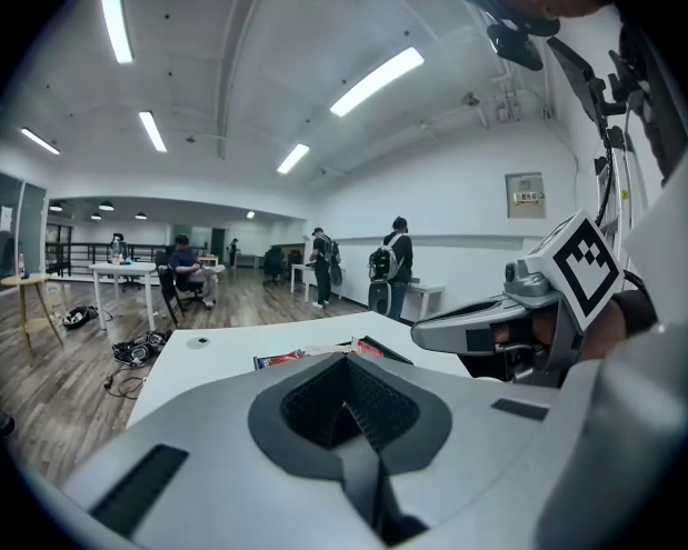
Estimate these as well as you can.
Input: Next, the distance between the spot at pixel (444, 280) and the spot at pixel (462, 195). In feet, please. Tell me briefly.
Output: About 4.0 ft apart.
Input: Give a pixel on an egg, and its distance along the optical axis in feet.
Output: I don't see any egg in this image.
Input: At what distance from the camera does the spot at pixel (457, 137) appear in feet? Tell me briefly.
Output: 5.9 ft.
